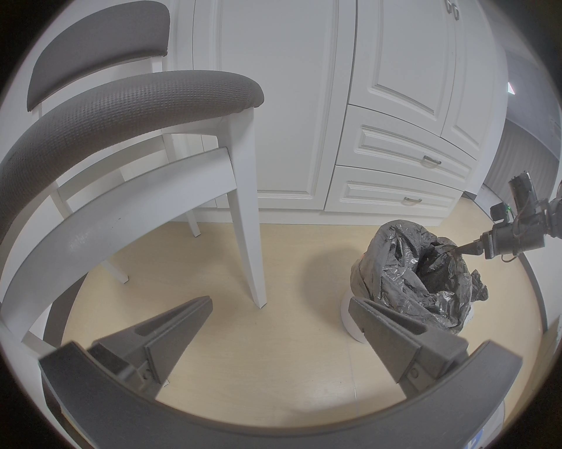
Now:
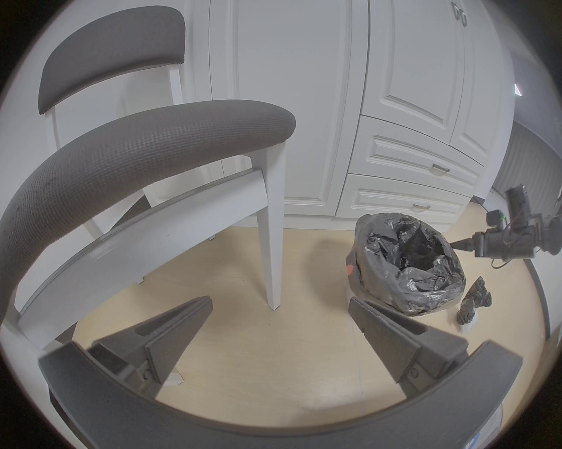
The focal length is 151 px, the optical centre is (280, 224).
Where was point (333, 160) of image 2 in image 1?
[320, 151]
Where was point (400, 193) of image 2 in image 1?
[391, 186]
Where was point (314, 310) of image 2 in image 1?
[302, 307]
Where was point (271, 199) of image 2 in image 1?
[238, 181]
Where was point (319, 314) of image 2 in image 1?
[308, 312]
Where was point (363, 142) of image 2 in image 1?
[351, 132]
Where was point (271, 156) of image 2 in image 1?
[235, 131]
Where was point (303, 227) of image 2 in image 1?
[291, 222]
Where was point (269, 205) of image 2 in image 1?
[237, 187]
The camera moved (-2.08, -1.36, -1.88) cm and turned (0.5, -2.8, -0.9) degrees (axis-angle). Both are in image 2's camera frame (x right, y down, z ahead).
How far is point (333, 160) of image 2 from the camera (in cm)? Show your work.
Match in image 1: (320, 151)
Lens distortion: too large to triangulate
Depth ≈ 42.4 cm
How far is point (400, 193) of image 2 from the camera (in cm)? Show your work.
Match in image 1: (391, 186)
Lens distortion: too large to triangulate
Depth ≈ 48.3 cm
